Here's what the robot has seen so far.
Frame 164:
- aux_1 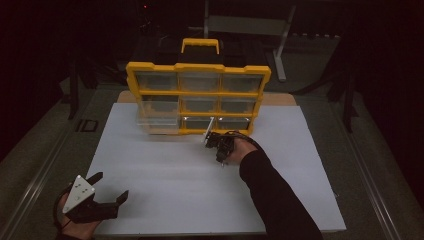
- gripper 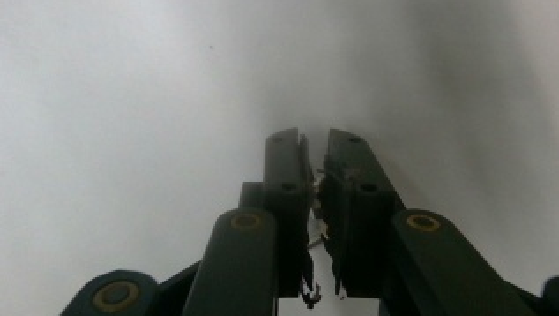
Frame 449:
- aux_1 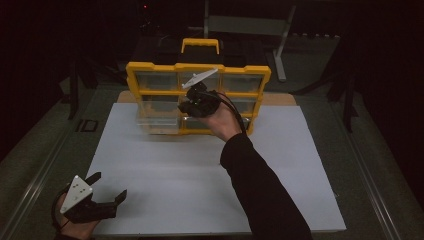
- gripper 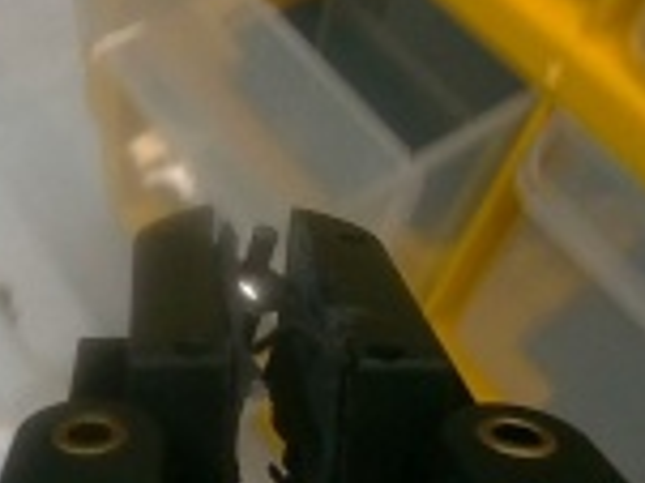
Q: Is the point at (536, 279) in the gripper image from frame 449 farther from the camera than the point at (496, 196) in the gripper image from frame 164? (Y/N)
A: Y
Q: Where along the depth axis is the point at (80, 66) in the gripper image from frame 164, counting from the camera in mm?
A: 117
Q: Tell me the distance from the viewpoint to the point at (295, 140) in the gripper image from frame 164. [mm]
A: 98
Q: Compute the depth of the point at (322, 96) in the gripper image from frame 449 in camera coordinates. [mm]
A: 167
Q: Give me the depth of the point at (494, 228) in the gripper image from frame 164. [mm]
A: 136
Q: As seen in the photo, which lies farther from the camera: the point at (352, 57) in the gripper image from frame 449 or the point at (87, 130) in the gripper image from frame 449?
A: point at (87, 130) in the gripper image from frame 449
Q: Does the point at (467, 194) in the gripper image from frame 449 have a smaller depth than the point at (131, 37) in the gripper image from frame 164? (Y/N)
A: N
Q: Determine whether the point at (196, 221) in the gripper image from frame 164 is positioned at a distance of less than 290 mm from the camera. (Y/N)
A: Y
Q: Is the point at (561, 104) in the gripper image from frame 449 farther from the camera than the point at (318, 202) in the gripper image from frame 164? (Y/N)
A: Y
